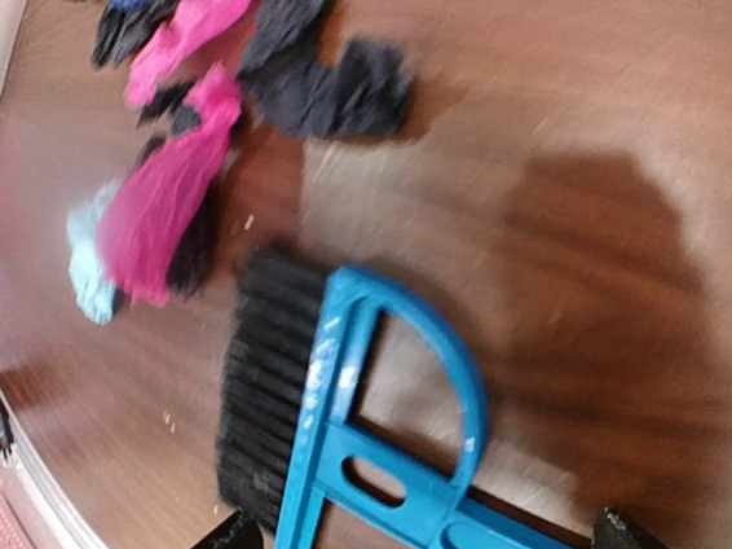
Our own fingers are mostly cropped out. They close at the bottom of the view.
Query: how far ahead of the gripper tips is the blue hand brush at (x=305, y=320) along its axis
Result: ~40 millimetres
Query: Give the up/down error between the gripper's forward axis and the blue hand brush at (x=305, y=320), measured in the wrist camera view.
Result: Up 39 millimetres
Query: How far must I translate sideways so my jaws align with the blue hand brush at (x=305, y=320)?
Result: Left 32 millimetres
